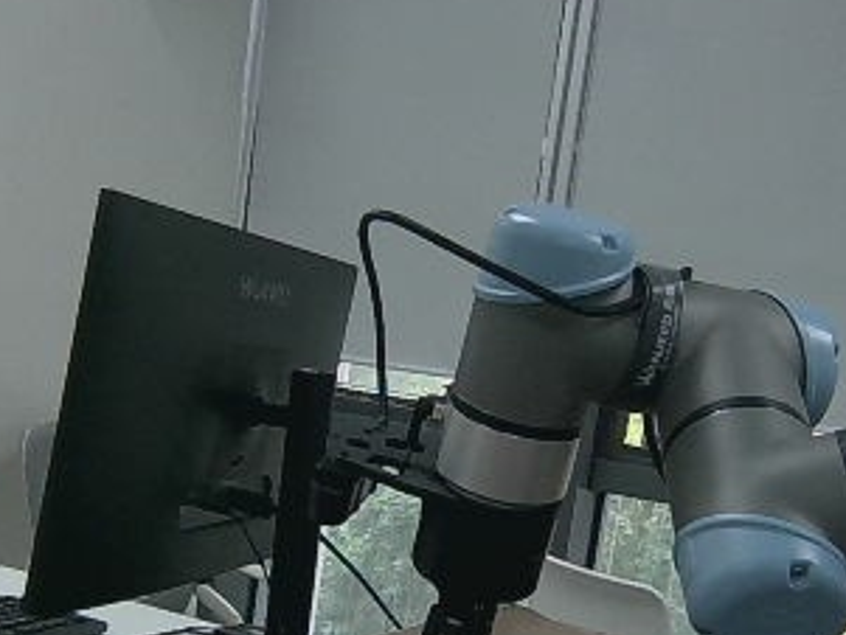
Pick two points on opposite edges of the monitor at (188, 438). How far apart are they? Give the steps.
Real size ≈ 31.7 cm
Opposite edges: (159, 591), (229, 224)
Size in pixels = √((229 − 159)² + (591 − 224)²) = 374 px
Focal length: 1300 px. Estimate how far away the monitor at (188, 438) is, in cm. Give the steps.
Distance = focal length × real size ÷ size in pixels = 1300 × 31.7 ÷ 374 = 110.2 cm
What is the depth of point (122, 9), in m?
2.482
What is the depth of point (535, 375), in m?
0.656
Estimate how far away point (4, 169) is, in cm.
228.3
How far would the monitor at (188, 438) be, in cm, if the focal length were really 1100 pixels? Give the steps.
Distance = focal length × real size ÷ size in pixels = 1100 × 31.7 ÷ 374 = 93.2 cm
